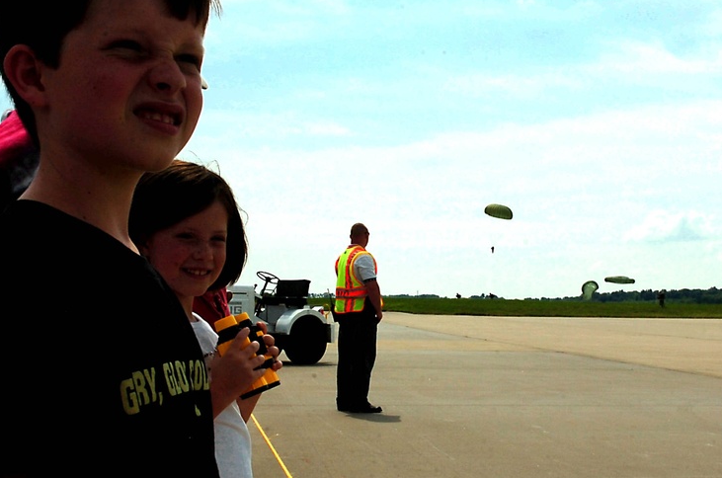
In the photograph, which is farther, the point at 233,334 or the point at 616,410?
the point at 616,410

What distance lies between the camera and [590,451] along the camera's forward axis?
287 inches

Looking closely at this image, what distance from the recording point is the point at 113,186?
4.29 feet

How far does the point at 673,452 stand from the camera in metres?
7.28

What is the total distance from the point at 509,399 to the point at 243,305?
494cm

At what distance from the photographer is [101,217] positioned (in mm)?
1278

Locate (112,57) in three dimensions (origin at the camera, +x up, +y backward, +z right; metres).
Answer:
(0.23, -1.26, -0.32)

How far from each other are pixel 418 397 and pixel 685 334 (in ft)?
55.4

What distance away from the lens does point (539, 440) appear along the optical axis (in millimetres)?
7719

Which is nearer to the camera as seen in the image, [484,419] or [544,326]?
[484,419]

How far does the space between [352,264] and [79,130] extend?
26.9 ft

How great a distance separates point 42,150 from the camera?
1.29m

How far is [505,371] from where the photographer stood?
13.6 m

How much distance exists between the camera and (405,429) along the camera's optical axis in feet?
27.1

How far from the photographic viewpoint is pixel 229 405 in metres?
2.17

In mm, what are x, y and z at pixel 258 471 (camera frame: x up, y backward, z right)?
(-1569, -6492, -692)

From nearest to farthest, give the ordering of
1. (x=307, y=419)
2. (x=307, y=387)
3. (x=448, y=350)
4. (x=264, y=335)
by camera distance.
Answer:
(x=264, y=335) → (x=307, y=419) → (x=307, y=387) → (x=448, y=350)

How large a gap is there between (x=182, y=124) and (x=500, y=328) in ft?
90.9

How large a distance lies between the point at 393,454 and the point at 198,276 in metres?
5.02

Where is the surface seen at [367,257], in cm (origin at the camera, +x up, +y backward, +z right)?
(-18, -943, 7)

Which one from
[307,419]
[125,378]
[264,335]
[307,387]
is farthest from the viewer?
[307,387]

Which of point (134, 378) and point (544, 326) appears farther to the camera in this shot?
point (544, 326)

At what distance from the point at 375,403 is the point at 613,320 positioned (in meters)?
29.3
